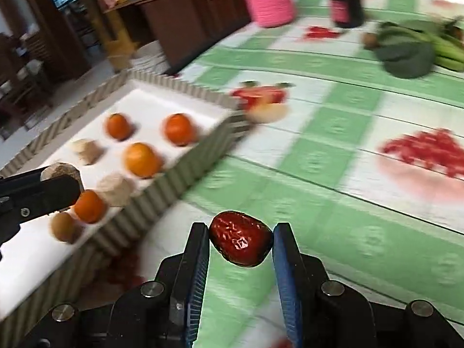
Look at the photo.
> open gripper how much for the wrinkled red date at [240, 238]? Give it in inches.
1.0 inches
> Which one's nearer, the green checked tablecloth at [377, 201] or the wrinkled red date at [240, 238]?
The wrinkled red date
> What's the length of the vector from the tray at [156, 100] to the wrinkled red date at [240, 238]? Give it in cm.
30.2 centimeters
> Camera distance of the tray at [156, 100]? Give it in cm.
37.4 centimeters
